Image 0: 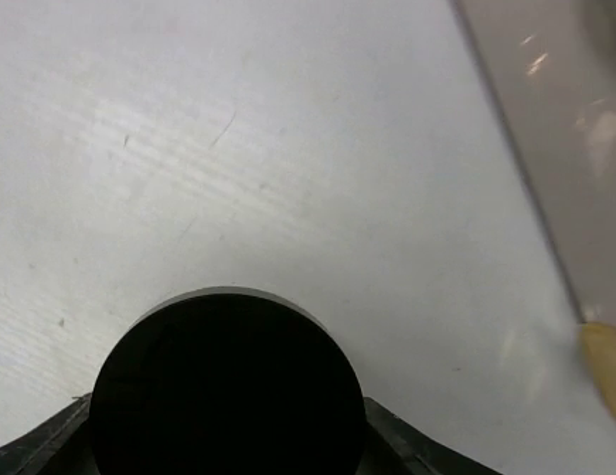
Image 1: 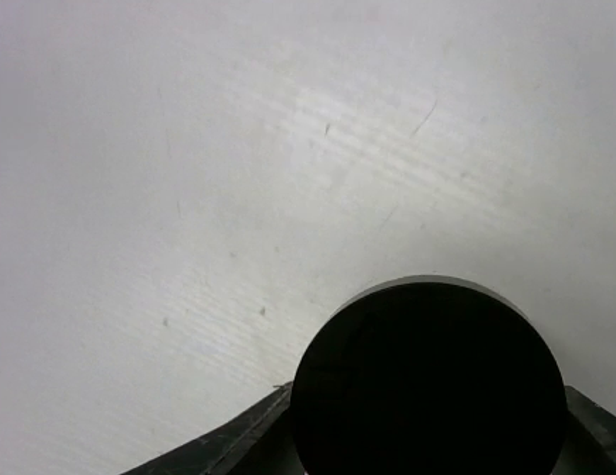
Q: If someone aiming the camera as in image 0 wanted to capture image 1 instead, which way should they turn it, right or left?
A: left
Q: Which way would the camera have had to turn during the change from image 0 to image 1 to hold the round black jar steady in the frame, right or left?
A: right
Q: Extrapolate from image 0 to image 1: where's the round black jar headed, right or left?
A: right
